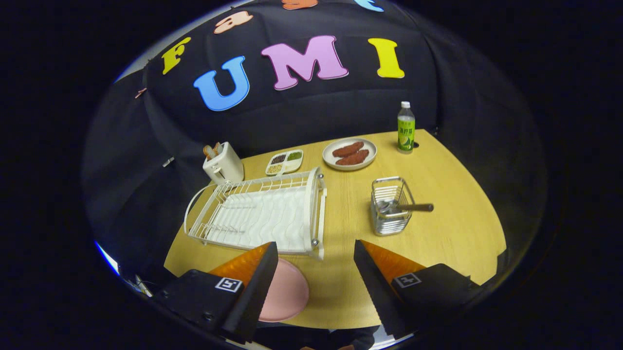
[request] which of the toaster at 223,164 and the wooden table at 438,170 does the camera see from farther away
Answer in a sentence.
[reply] Ranking the toaster at 223,164 and the wooden table at 438,170 by depth, the farther comes out as the toaster.
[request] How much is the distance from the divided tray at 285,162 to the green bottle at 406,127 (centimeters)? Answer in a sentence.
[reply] A straight line from the divided tray at 285,162 to the green bottle at 406,127 would be 48.9 centimeters long.
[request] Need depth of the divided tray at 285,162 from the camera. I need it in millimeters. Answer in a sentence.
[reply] The distance from the camera to the divided tray at 285,162 is 651 millimeters.
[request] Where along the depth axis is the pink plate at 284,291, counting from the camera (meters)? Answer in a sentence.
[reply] In this image, the depth of the pink plate at 284,291 is roughly 0.249 meters.
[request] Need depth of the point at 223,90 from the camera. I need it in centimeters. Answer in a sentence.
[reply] The camera is separated from the point at 223,90 by 57.8 centimeters.
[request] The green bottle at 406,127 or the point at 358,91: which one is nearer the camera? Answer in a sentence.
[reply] For the green bottle at 406,127 versus the point at 358,91, closer to the camera is the green bottle at 406,127.
